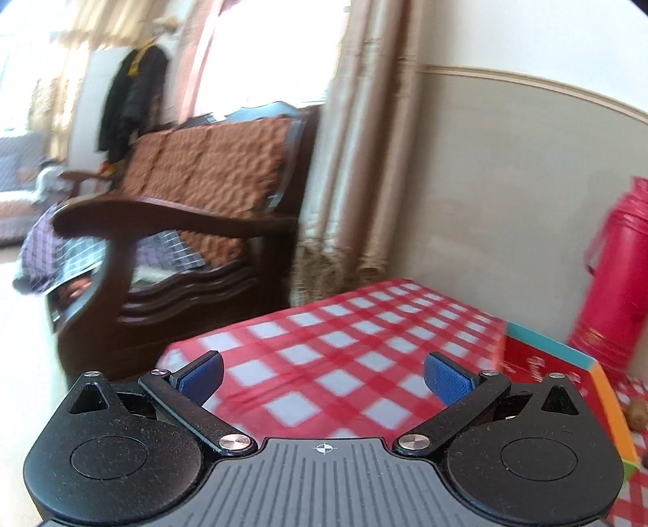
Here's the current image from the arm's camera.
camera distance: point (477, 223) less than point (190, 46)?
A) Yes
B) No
A
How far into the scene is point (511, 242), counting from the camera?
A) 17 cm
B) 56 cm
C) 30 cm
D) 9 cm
B
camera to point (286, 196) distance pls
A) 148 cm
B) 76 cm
B
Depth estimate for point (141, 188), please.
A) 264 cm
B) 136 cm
B
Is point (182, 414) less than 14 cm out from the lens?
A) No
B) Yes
B
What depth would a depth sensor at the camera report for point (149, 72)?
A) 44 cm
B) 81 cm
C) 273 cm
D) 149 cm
D
